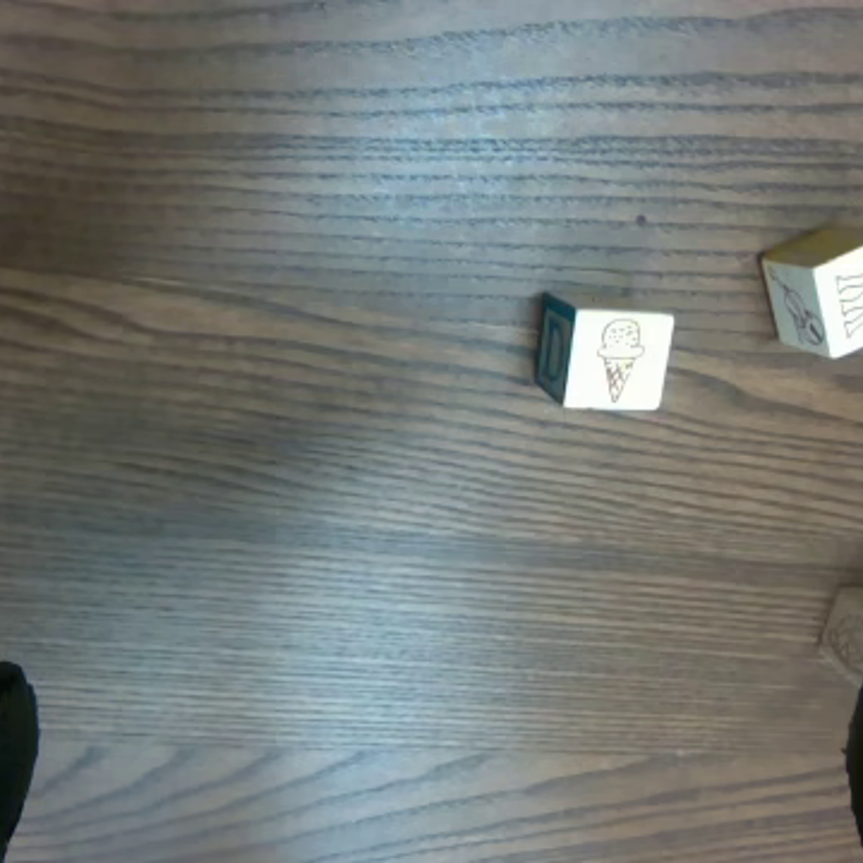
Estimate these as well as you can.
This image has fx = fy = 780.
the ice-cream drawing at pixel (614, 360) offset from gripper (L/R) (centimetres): 5.3 to the right
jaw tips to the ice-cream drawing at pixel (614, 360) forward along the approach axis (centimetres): 14.0
